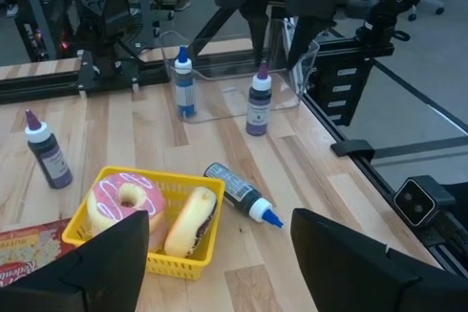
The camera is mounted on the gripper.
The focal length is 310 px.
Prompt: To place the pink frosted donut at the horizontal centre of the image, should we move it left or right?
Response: Right

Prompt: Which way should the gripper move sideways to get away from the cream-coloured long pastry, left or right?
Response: Right

